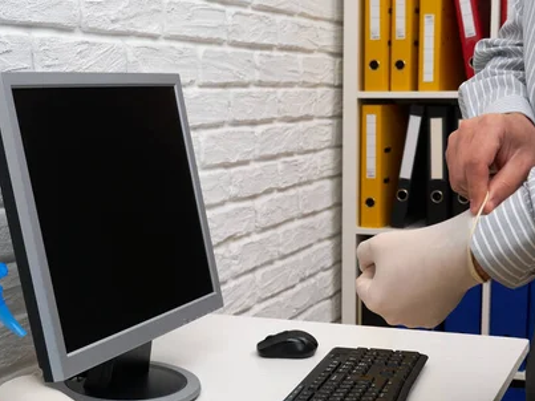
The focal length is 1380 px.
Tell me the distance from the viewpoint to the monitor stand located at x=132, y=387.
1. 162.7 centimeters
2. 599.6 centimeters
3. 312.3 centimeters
1
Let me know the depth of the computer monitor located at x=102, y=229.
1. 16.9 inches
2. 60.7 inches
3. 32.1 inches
2
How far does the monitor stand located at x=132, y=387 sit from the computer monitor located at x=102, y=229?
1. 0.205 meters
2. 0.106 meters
1
